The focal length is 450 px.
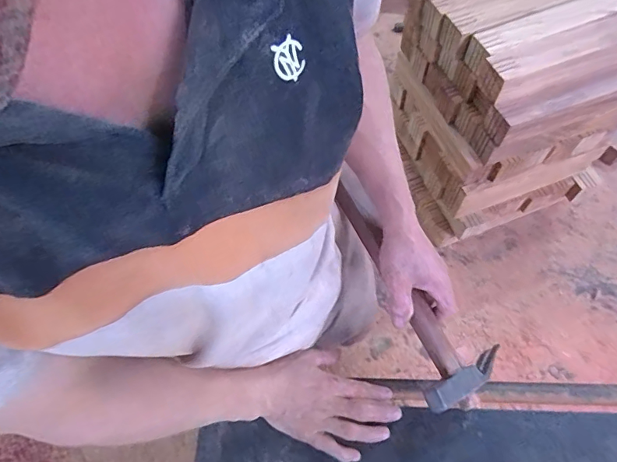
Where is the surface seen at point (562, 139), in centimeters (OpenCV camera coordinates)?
(63.2, -22.8, 111.0)

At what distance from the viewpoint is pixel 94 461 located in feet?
3.861

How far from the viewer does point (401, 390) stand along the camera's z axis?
1.890 ft

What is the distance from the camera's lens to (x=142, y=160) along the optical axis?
0.733 feet

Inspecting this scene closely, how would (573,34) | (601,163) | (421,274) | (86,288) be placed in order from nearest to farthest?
1. (86,288)
2. (421,274)
3. (573,34)
4. (601,163)

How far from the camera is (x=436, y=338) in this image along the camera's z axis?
52.9cm

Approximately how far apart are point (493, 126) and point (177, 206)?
3.112ft

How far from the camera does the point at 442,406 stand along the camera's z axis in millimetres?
493

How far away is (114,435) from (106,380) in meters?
0.052

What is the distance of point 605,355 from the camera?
1238mm

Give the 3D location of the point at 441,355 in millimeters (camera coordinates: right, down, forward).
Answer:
(157, 146, 525)

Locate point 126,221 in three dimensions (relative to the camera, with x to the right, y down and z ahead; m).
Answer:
(-0.095, -0.005, 0.232)

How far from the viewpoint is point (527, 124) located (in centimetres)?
96.4

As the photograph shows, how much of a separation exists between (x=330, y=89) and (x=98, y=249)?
0.541 ft

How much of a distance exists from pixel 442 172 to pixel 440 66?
0.290 m

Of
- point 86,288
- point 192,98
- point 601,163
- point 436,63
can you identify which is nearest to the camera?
point 192,98

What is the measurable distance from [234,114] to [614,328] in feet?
4.646

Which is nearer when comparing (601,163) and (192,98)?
(192,98)

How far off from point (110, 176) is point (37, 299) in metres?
0.077

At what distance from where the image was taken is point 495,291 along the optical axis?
4.434 ft

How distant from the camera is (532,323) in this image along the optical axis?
51.35 inches

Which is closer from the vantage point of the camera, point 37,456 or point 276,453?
point 276,453

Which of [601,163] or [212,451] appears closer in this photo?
[212,451]
